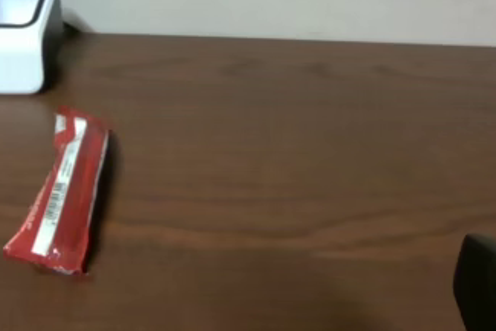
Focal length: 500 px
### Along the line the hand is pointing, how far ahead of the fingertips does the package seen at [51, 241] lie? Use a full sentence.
For the fingertips to be even with the package seen at [51, 241], the arm must advance 15.9 cm.

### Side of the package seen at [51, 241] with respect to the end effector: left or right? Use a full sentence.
Relative to my fingers, the package seen at [51, 241] is on my left.

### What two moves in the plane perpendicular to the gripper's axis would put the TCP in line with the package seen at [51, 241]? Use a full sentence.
In the gripper's own frame, pointing the fingers straight at the package seen at [51, 241] calls for a shift of 8.5 cm to the left and 12.0 cm down.

